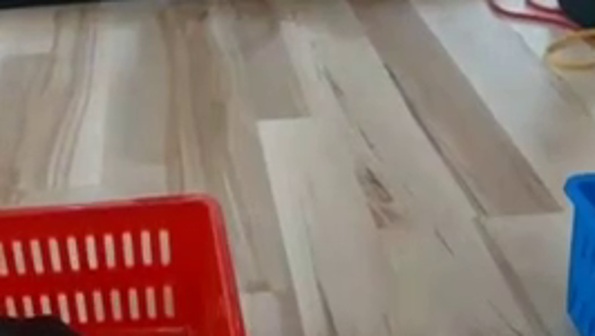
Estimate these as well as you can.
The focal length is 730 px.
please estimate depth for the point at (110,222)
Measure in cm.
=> 26 cm
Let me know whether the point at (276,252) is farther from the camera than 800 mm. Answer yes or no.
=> no
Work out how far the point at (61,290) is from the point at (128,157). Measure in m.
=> 0.14 m
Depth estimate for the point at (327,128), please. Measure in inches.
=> 17 in
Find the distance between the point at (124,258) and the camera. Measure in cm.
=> 27 cm
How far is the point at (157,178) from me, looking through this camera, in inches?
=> 15 in
